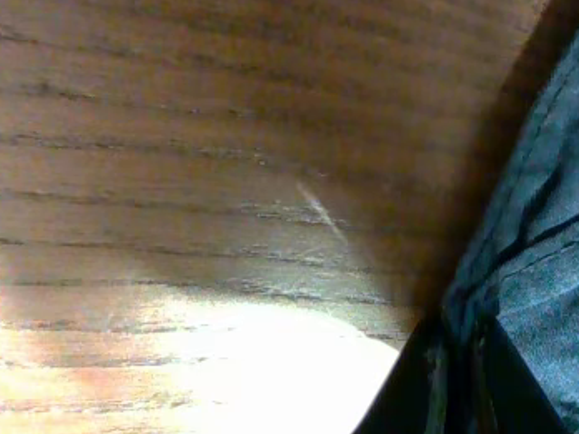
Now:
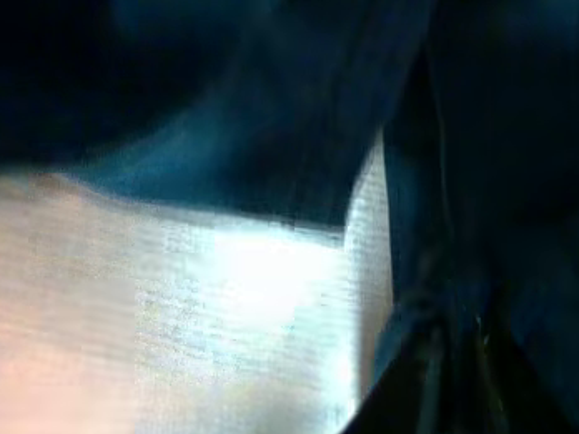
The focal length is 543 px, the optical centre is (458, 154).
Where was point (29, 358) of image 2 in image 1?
out of view
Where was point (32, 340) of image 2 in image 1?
out of view
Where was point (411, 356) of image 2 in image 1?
on the gripper
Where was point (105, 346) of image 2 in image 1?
out of view
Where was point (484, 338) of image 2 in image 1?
on the gripper
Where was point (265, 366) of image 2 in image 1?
out of view
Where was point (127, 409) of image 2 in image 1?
out of view
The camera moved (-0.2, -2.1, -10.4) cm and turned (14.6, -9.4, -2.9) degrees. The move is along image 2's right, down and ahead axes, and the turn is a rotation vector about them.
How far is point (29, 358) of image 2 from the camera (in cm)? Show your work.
In image 1: out of view, so can't triangulate
Estimated depth ≈ 16.3 cm
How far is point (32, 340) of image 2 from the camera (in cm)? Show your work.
In image 1: out of view, so can't triangulate
Estimated depth ≈ 16.2 cm
